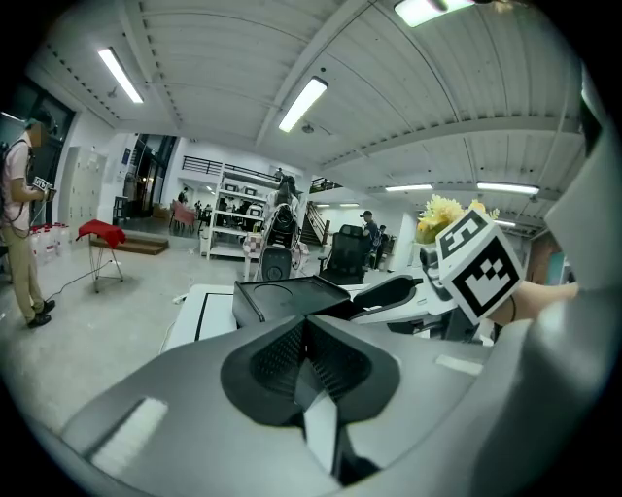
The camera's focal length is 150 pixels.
distance from camera to the point at (196, 267)?
Options: 2.19 m | 4.49 m | 1.07 m
-> 2.19 m
Distance of the point at (181, 175) from the lens?
Options: 1.79 m | 2.97 m
-> 2.97 m
What depth would a depth sensor at the camera report for the point at (197, 162)?
Options: 3.09 m | 1.80 m | 1.05 m
-> 3.09 m
Report the depth value at the point at (230, 253).
Options: 6.08 m | 12.91 m | 2.87 m
-> 2.87 m
Tell me the distance between the camera and the point at (391, 234).
Options: 8.11 m | 2.57 m | 4.57 m
-> 4.57 m
Which of the point at (181, 289) and the point at (290, 281) is at the greater distance from the camera?
Options: the point at (181, 289) | the point at (290, 281)
-> the point at (181, 289)
